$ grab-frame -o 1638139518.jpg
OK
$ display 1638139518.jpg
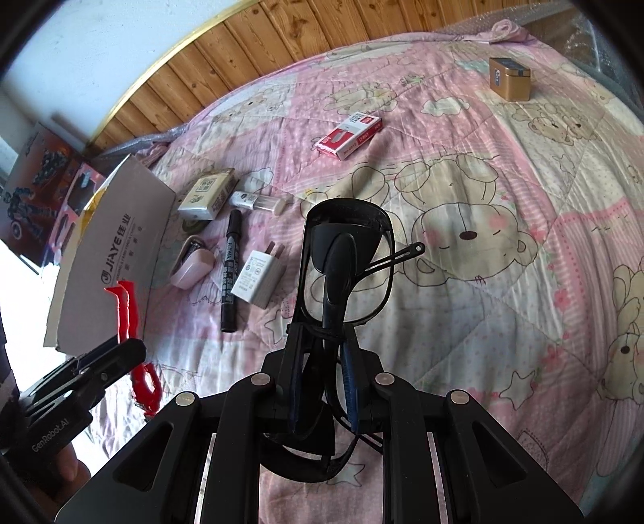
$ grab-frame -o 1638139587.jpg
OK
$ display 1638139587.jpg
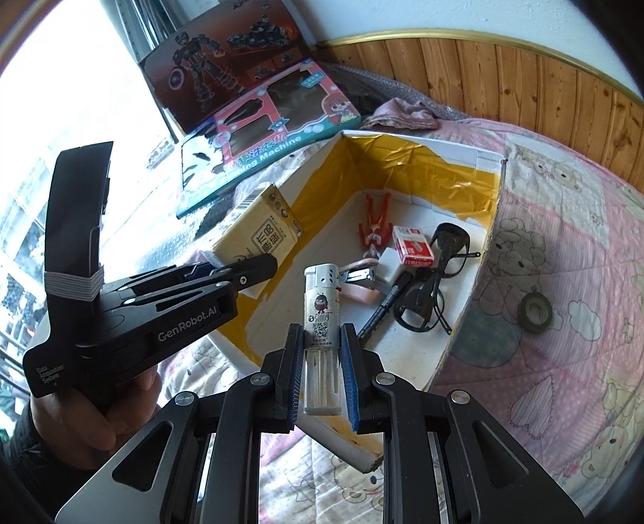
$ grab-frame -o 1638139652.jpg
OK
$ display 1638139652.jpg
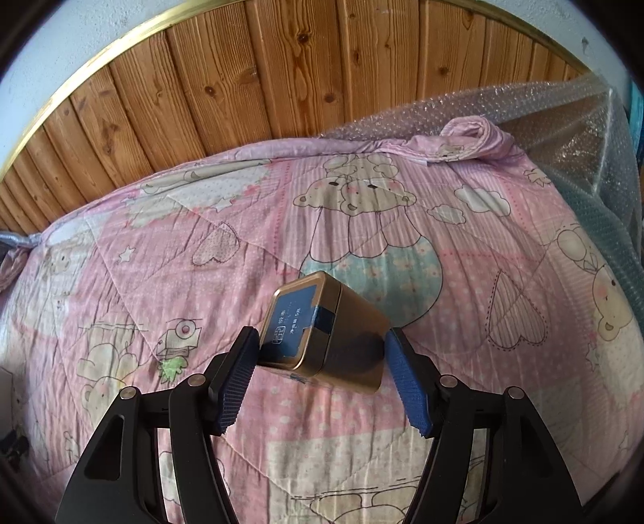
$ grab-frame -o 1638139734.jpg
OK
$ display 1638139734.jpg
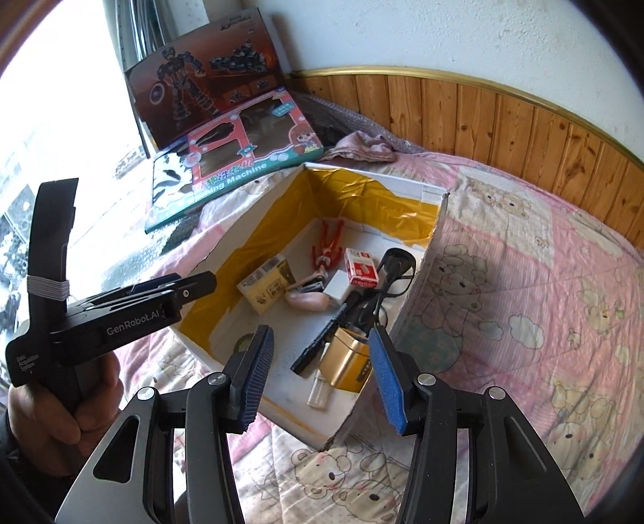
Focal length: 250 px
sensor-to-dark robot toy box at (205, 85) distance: 53.1 cm
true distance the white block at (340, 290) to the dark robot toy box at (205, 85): 70.6 cm
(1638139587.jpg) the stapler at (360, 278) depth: 28.0 cm
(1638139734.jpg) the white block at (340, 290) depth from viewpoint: 32.9 cm
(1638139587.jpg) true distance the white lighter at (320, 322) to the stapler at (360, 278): 16.8 cm
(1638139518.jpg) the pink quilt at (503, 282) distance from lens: 13.5 cm
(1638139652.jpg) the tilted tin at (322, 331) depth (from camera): 10.1 cm
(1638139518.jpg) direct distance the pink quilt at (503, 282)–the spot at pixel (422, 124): 19.1 cm
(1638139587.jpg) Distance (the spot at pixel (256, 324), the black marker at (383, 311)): 16.5 cm
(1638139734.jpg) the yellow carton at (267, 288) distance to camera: 33.4 cm
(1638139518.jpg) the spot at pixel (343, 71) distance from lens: 35.8 cm
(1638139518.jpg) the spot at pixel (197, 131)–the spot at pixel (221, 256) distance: 45.7 cm
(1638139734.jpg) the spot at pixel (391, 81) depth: 47.2 cm
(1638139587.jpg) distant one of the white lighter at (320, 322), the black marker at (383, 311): The black marker
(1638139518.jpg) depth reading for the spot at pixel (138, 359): 12.3 cm
